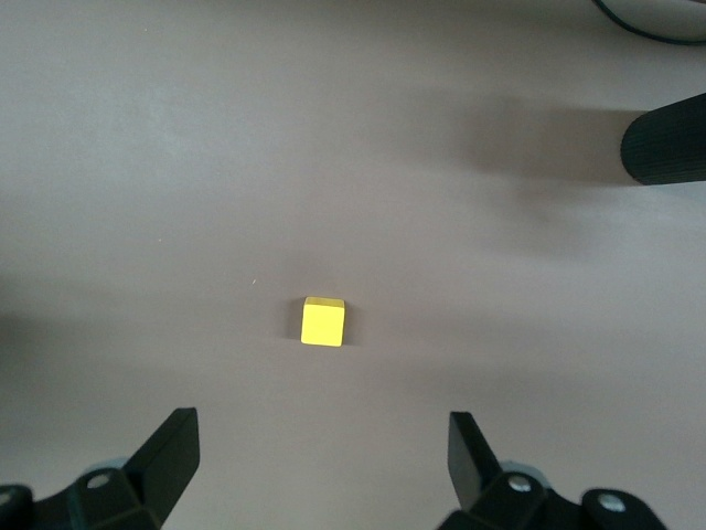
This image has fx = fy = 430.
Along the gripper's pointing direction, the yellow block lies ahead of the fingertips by 35 cm.
